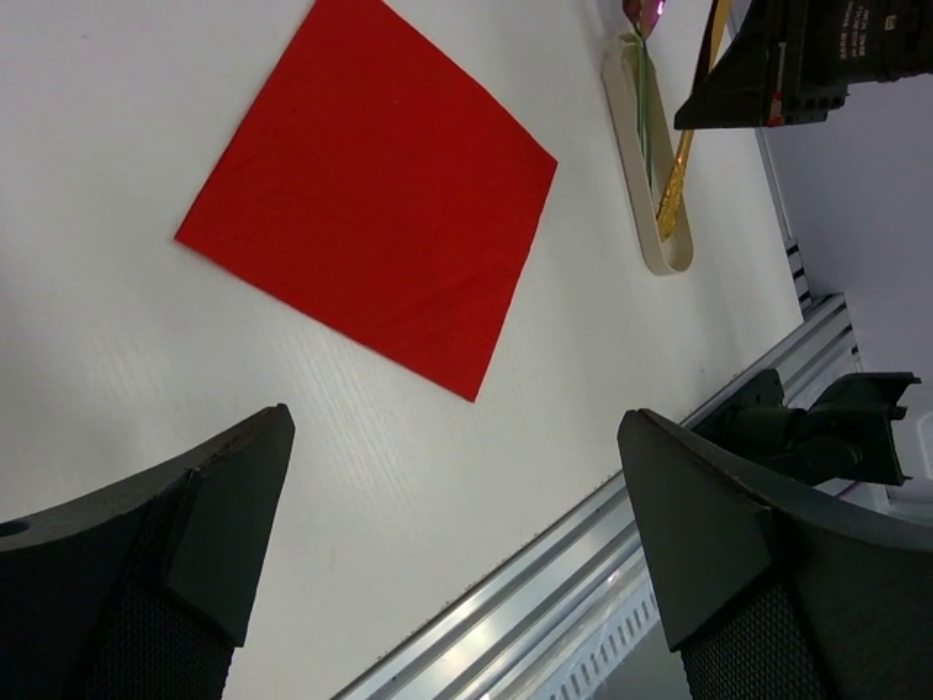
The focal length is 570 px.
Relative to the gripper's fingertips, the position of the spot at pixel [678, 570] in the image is lower.
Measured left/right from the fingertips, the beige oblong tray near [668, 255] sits 182 mm right.
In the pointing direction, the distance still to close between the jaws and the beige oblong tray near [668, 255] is 303 mm.
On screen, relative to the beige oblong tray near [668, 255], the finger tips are lower.
